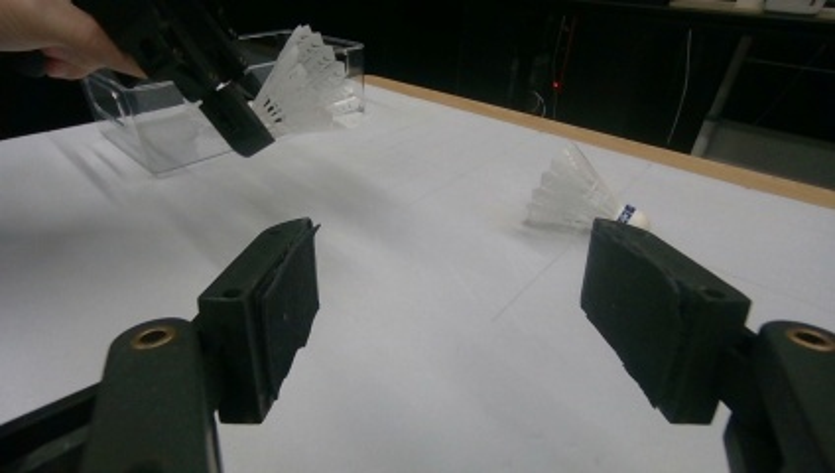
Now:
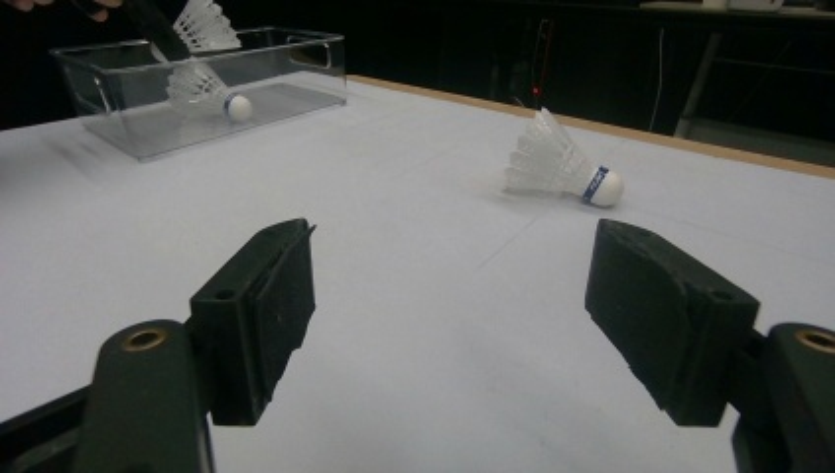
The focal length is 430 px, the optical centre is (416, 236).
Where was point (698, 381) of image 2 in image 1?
on the gripper
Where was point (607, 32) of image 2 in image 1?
[632, 28]
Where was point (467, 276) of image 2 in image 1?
[485, 326]
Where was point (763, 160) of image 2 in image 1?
[795, 189]
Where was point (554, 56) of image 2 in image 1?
[576, 50]
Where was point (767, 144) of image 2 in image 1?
[794, 150]
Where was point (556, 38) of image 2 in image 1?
[579, 32]
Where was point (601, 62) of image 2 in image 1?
[625, 58]
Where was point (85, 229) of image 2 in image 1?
[101, 254]
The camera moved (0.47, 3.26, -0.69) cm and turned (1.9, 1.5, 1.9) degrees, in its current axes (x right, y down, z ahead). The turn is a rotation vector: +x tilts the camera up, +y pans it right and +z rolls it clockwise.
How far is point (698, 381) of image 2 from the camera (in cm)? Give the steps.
Match in image 1: it moves with the camera, so can't triangulate
Depth ≈ 7.2 cm
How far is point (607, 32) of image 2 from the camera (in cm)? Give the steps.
Match in image 1: (632, 28)
Lens distortion: small
With the camera's turn undone = (632, 28) rotated by (-1.9, -1.5, -1.9) degrees = (608, 41)
Parallax in y = 41 - 32 = 9 px, too small to triangulate
Depth ≈ 152.3 cm
